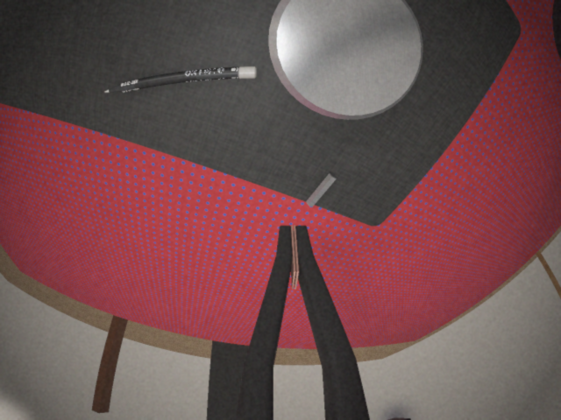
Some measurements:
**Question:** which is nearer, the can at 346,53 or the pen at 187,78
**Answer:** The can

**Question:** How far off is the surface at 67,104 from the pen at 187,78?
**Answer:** 119 millimetres

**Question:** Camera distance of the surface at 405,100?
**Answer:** 139 millimetres

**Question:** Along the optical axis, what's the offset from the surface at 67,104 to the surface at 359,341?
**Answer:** 424 millimetres

